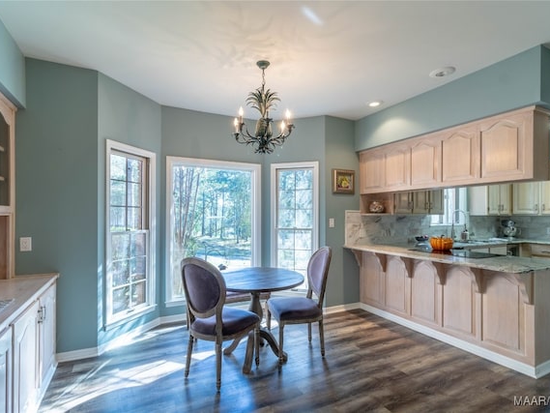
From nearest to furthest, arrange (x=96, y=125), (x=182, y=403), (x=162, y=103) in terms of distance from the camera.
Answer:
(x=182, y=403) < (x=96, y=125) < (x=162, y=103)

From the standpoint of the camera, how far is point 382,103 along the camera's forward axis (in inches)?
146

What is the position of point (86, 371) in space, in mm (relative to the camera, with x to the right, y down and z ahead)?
(-1605, 1407, 2479)

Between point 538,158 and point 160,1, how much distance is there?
3231 millimetres

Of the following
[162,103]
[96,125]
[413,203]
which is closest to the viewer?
[96,125]

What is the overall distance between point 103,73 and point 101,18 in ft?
2.95

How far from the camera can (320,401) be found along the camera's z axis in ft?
7.10

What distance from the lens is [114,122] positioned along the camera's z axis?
9.70 feet

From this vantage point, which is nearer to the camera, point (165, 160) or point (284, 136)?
point (284, 136)

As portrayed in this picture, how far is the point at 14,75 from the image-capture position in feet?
7.35

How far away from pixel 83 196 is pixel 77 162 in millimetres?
314

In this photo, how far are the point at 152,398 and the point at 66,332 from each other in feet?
3.68

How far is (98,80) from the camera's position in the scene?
275 cm

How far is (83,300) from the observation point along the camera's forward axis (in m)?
2.68

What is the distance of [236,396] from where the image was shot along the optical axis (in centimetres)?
221

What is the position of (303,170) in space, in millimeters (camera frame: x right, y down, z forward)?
(410, -510, 4240)

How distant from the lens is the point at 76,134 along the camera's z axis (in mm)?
2666

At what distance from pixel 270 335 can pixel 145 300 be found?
1595 mm

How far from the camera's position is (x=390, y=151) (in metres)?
4.03

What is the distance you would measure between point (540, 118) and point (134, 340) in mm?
4429

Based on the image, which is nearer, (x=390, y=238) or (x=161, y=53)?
(x=161, y=53)

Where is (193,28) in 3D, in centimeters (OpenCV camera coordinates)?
(-59, -129, 213)

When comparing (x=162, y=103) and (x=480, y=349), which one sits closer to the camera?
(x=480, y=349)
